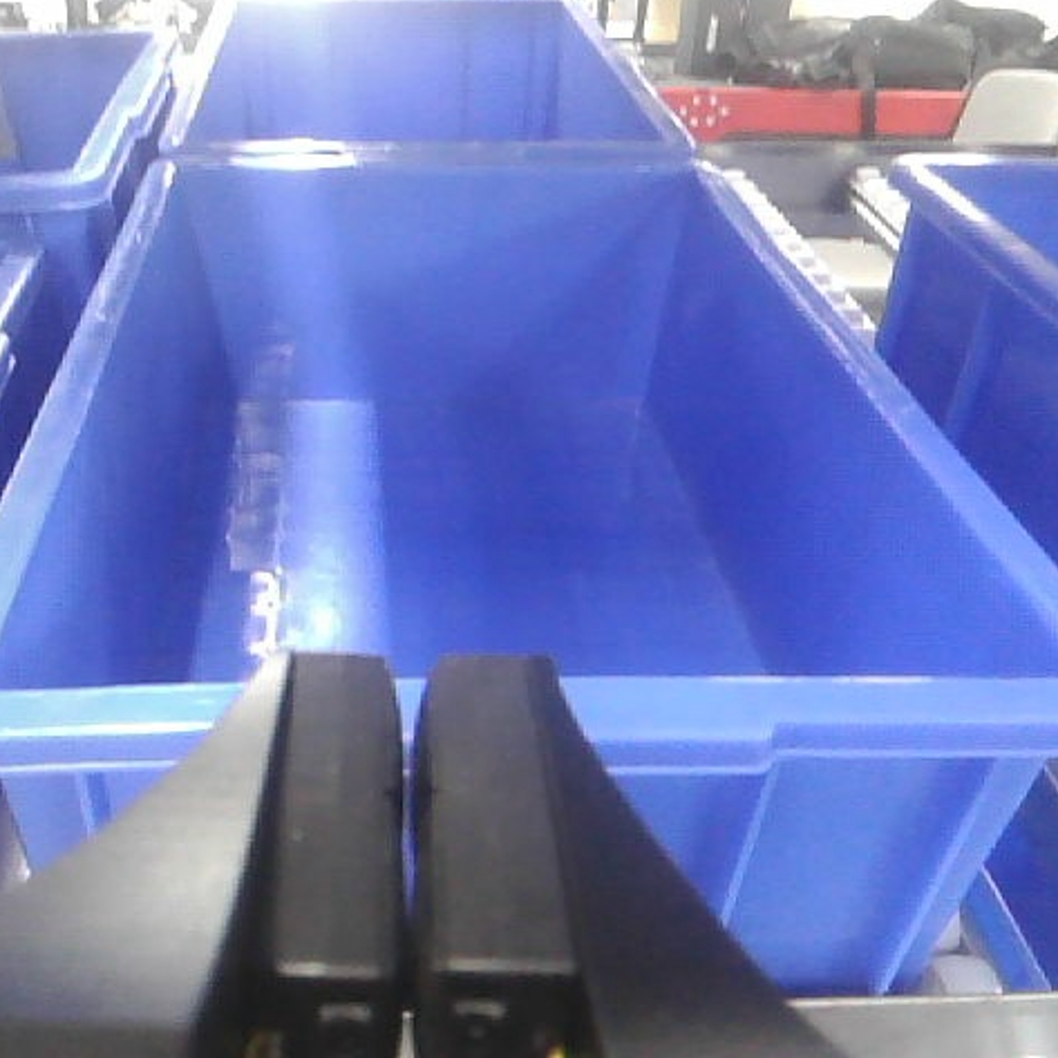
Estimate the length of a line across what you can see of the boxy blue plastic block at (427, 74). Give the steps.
Physical size ≈ 33.7 cm
Edges: (193, 73), (636, 75)
Size in pixels = √((636 - 193)² + (75 - 73)²) = 443 px
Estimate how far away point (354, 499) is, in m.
0.674
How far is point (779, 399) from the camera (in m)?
0.545
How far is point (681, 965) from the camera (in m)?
0.073
